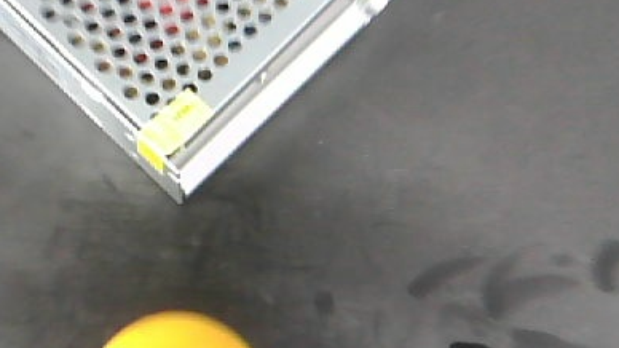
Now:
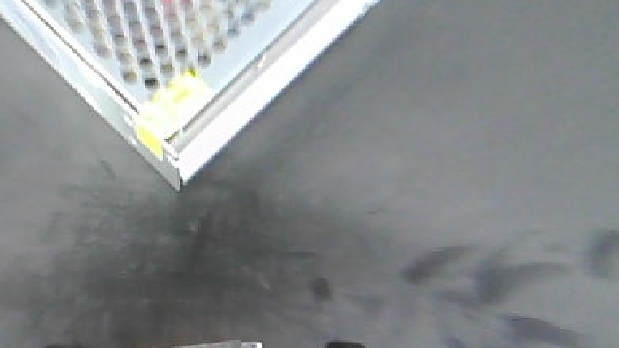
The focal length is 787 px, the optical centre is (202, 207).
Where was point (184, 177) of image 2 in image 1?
[185, 191]
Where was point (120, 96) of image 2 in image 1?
[120, 112]
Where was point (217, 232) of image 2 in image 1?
[220, 246]
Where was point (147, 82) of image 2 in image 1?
[148, 97]
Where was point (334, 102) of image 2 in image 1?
[337, 114]
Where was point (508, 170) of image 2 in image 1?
[513, 181]
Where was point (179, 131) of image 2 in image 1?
[180, 148]
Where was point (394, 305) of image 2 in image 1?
[399, 319]
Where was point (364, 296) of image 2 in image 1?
[368, 310]
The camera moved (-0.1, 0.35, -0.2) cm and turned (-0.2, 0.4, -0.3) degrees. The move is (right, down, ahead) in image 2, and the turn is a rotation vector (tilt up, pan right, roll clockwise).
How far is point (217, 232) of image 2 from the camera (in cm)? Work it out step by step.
Same point in image 1: (220, 246)
Lens distortion: small
Corrected for the turn = (220, 246) rotated by (0.2, -0.4, 0.3) degrees = (214, 243)
Shift in y = 243 - 232 = 11 px
Pixels from centre = 243 - 207 = 36 px
Depth = (focal length × move down - pixels from centre × move ahead) / shift = (787 × 0.35 - 36 × (-0.2)) / 11 = (275.45 - (-7.2)) / 11 = 282.65 / 11 = 25.7 cm
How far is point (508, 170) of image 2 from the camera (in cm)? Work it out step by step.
Same point in image 1: (513, 181)
Lens distortion: small
Corrected for the turn = (513, 181) rotated by (0.2, -0.4, 0.3) degrees = (507, 180)
Shift in y = 180 - 170 = 10 px
Pixels from centre = 180 - 207 = -27 px
Depth = (focal length × move down - pixels from centre × move ahead) / shift = (787 × 0.35 - (-27) × (-0.2)) / 10 = (275.45 - 5.4) / 10 = 270.05 / 10 = 27.0 cm
